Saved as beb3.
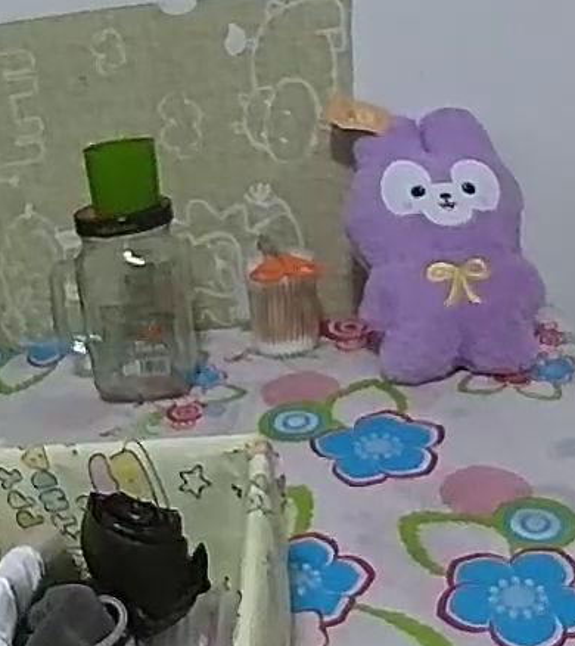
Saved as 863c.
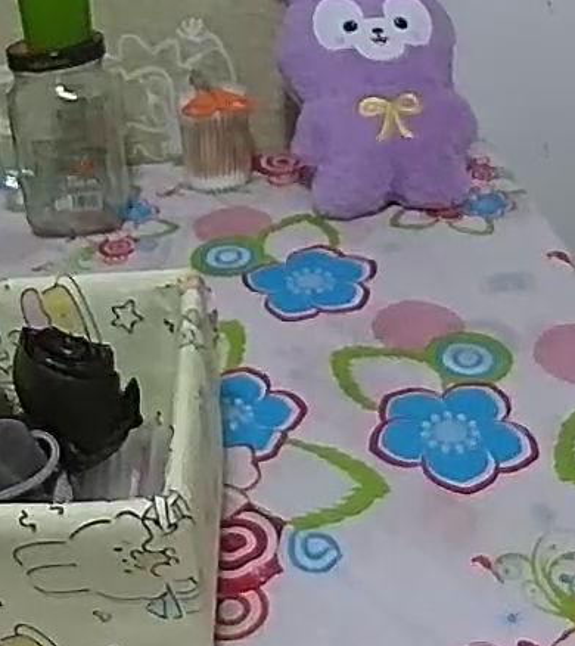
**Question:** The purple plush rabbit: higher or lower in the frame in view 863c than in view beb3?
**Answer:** higher

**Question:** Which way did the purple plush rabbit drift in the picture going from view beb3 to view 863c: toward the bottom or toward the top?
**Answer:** toward the top

